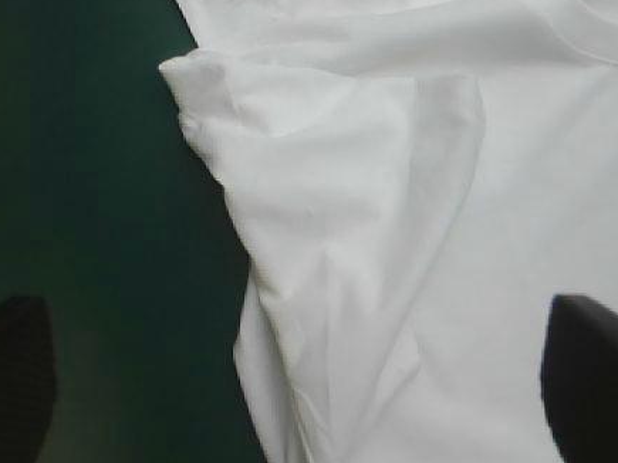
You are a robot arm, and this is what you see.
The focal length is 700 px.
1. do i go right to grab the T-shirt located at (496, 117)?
Yep.
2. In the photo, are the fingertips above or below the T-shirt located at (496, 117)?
Below.
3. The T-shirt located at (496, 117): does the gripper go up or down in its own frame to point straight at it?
Down.
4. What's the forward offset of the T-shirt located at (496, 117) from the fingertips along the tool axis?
226 mm.
